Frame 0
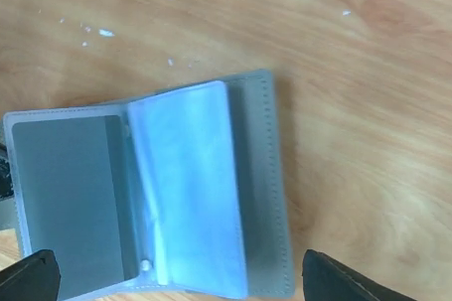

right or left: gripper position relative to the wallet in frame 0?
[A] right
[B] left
A
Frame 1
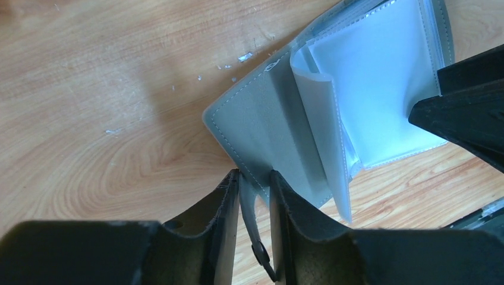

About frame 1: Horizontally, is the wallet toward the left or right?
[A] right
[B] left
A
